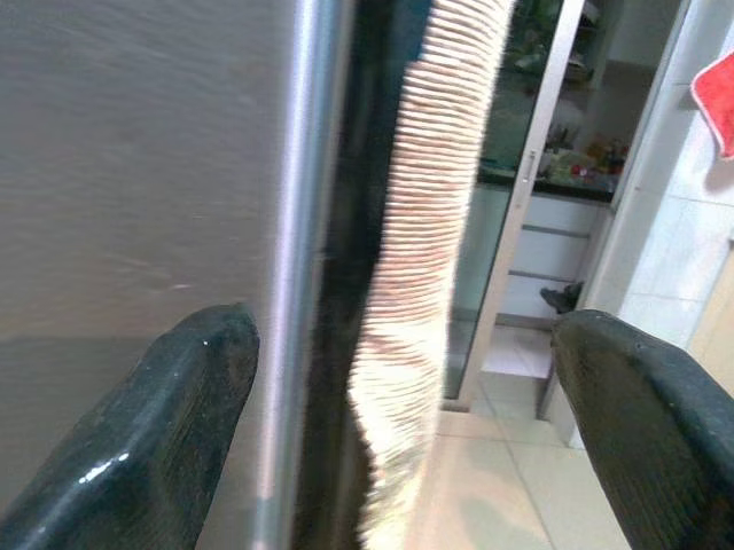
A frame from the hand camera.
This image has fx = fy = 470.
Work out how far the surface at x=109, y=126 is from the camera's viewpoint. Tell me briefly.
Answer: About 9.5 centimeters.
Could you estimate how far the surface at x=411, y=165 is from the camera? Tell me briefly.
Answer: Somewhere near 10.2 centimeters.
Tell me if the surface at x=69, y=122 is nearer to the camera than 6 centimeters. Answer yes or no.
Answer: no
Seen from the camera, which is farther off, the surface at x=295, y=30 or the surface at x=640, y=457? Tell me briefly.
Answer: The surface at x=295, y=30 sits farther back.
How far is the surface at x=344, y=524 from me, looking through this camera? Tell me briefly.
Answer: Around 13.1 centimeters.
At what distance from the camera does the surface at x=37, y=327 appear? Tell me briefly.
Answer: About 11.0 centimeters from the camera.
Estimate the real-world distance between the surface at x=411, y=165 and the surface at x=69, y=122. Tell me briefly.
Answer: My estimate is 7.1 centimeters.
